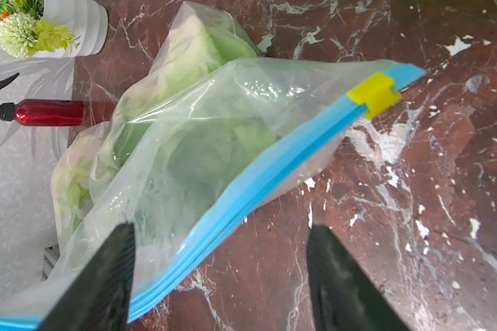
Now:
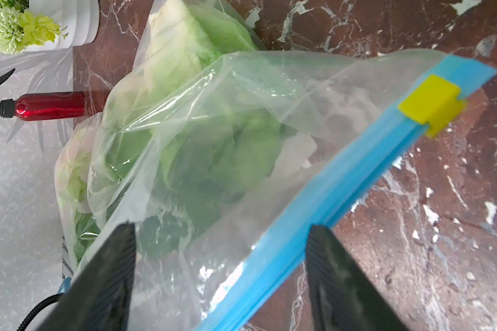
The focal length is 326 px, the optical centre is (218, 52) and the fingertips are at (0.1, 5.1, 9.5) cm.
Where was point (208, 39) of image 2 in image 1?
[218, 54]
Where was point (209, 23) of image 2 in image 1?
[222, 42]
